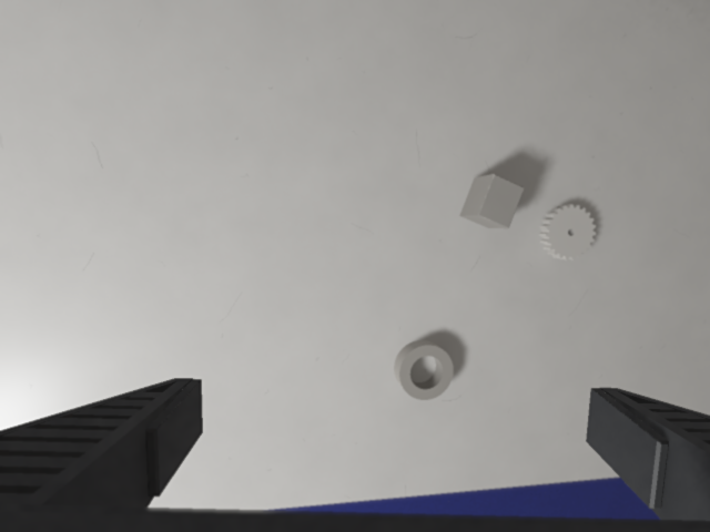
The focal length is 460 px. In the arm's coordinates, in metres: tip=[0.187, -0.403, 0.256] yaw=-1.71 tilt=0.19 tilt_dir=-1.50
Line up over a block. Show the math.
Block: at (492, 202)
Where the gripper would land: (301, 271)
Gap right in the picture ≈ 0.162 m
Gap up in the picture ≈ 0.065 m
Picture right, in the arm's axes = (cos(yaw), sin(yaw)) = (cos(-1.71), sin(-1.71)) = (-0.139, -0.990)
Picture up, in the arm's axes = (-sin(yaw), cos(yaw)) = (0.990, -0.139)
Move = gap right · picture right + gap up · picture up = 0.162 · (-0.139, -0.990) + 0.065 · (0.990, -0.139) = (0.042, -0.169) m
New position = tip + move = (0.187, -0.403) + (0.042, -0.169) = (0.229, -0.572) m
Length of the move = √(0.042² + (-0.169)²) = 0.174 m
Lined up before the move (within 0.02 m)? 0.174 ≥ 0.02, so no
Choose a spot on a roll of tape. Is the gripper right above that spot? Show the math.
Roll of tape: at (434, 380)
Where the gripper would land: (301, 271)
Gap right in the picture ≈ 0.126 m
Gap up in the picture ≈ -0.104 m
Picture right, in the arm's axes = (cos(yaw), sin(yaw)) = (cos(-1.71), sin(-1.71)) = (-0.139, -0.990)
Picture up, in the arm's axes = (-sin(yaw), cos(yaw)) = (0.990, -0.139)
Move = gap right · picture right + gap up · picture up = 0.126 · (-0.139, -0.990) + (-0.104) · (0.990, -0.139) = (-0.120, -0.110) m
New position = tip + move = (0.187, -0.403) + (-0.120, -0.110) = (0.067, -0.513) m
Length of the move = √((-0.120)² + (-0.110)²) = 0.163 m
Lined up (within 0.02 m)? 0.163 ≥ 0.02, so no
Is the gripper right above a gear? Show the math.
Gear: at (567, 232)
Where the gripper would land: (301, 271)
Gap right in the picture ≈ 0.257 m
Gap up in the picture ≈ 0.040 m
Picture right, in the arm's axes = (cos(yaw), sin(yaw)) = (cos(-1.71), sin(-1.71)) = (-0.139, -0.990)
Picture up, in the arm's axes = (-sin(yaw), cos(yaw)) = (0.990, -0.139)
Move = gap right · picture right + gap up · picture up = 0.257 · (-0.139, -0.990) + 0.040 · (0.990, -0.139) = (0.004, -0.260) m
New position = tip + move = (0.187, -0.403) + (0.004, -0.260) = (0.191, -0.663) m
Length of the move = √(0.004² + (-0.260)²) = 0.260 m
Lined up (within 0.02 m)? 0.260 ≥ 0.02, so no
